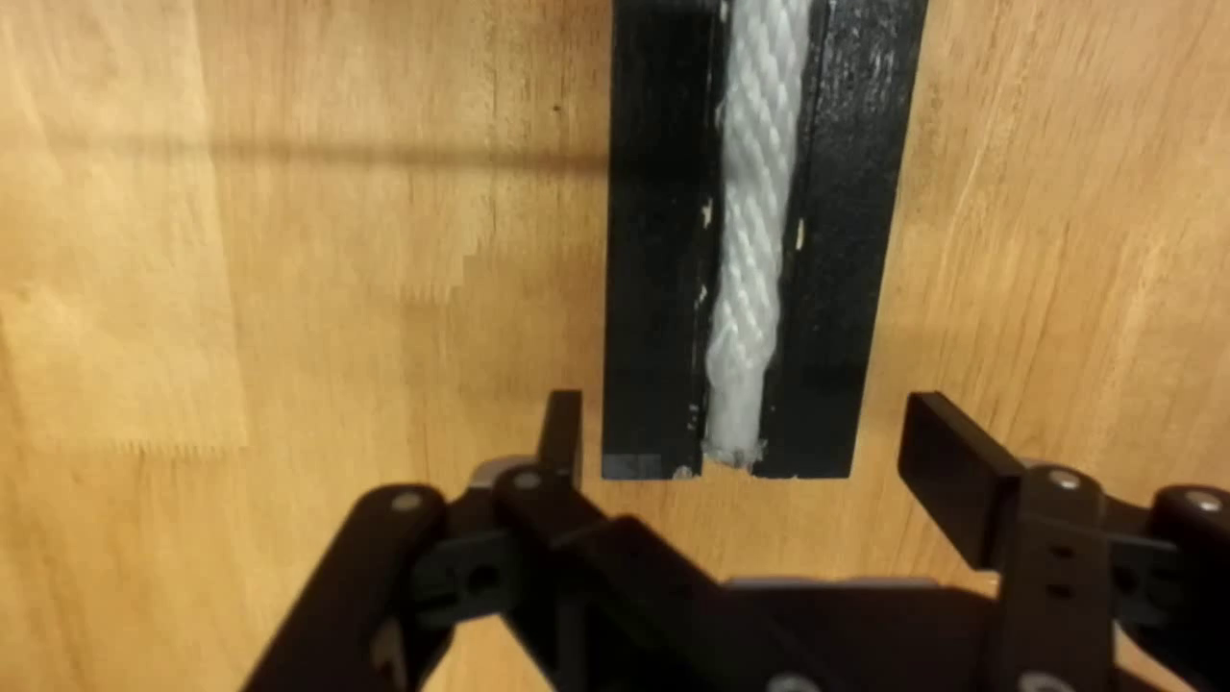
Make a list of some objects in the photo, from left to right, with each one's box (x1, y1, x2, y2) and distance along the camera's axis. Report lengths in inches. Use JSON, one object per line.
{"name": "black grooved board", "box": [603, 0, 926, 479], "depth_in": 6.5}
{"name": "white braided rope", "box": [705, 0, 810, 466], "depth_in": 6.0}

